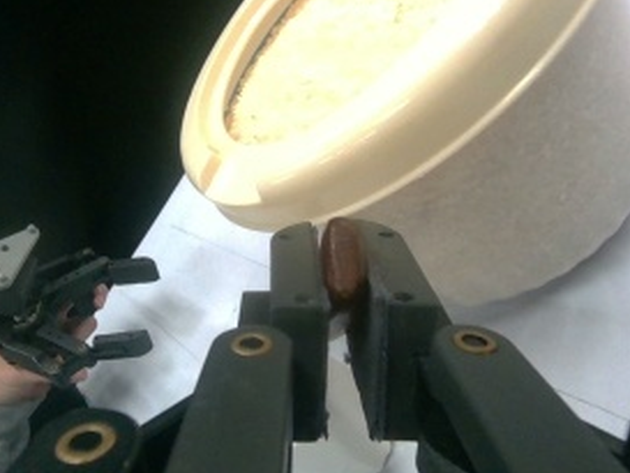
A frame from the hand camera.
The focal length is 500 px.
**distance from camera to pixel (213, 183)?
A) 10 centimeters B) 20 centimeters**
B

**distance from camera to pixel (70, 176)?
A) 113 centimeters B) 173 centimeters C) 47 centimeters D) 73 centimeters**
A

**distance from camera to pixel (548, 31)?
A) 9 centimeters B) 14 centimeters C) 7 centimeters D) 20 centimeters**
B

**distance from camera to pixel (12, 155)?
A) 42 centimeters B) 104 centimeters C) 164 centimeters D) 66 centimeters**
B

